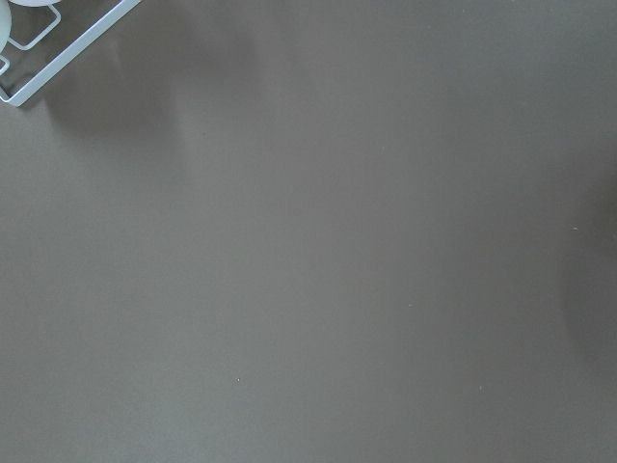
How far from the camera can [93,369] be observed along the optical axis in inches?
15.33

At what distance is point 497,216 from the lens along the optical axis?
377mm

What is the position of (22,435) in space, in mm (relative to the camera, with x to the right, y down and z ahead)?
(-252, 177, 392)

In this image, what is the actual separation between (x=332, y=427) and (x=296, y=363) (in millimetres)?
62

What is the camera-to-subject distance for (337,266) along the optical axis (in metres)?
0.382

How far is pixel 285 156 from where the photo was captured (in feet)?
1.260

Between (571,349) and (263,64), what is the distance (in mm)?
354

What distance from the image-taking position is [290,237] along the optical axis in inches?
15.10

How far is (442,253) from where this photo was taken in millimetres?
378

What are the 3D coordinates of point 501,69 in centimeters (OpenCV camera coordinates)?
(16.3, -13.8, 37.8)

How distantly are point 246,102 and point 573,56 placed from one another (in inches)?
10.96

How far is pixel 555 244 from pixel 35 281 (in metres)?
0.448

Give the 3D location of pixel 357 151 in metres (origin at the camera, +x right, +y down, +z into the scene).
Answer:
(0.041, -0.070, 0.382)

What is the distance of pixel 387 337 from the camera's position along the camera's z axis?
380 millimetres

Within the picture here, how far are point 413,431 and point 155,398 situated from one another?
222 millimetres

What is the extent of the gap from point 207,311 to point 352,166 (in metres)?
0.175

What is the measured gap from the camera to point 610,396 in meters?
0.372

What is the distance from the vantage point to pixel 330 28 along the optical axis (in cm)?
38.3
